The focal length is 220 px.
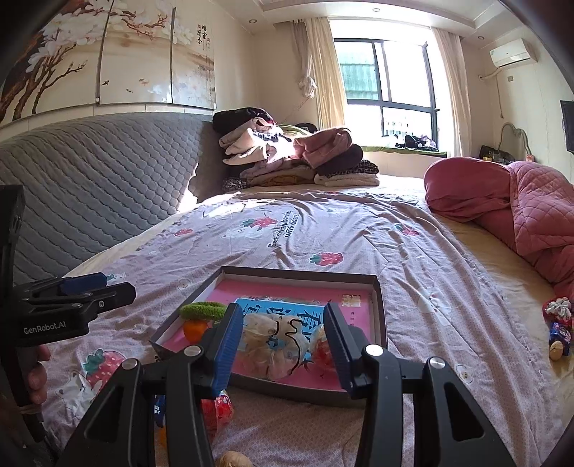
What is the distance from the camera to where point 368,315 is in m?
0.306

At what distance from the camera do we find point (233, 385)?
0.716 ft

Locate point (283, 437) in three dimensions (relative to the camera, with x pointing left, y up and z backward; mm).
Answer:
(1, -181, -159)

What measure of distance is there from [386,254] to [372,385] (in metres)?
0.459

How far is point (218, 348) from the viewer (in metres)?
0.081

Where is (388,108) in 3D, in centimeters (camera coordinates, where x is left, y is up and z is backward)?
(-161.0, 221.9, -262.0)

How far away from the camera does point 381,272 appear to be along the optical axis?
1.343 ft

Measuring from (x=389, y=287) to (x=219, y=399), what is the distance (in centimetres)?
33.1

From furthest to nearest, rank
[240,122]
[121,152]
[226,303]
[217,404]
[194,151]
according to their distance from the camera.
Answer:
[240,122] → [194,151] → [121,152] → [226,303] → [217,404]

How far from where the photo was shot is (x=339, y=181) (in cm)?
116.7

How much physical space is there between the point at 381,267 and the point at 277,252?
24.3 centimetres

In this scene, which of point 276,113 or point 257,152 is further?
point 276,113

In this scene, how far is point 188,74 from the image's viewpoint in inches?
46.43

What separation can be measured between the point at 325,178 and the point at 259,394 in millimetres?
1177

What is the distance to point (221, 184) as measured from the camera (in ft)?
4.446

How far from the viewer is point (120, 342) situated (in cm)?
27.4

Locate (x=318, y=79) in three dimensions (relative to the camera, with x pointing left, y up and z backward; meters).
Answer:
(-0.401, 2.077, -2.041)

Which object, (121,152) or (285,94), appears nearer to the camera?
(121,152)

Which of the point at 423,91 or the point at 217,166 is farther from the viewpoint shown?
the point at 423,91

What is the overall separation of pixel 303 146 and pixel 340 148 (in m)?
0.233

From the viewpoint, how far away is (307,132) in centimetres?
180.8

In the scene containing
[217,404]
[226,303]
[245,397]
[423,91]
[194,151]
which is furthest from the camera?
[423,91]

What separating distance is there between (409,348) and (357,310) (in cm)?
10.5
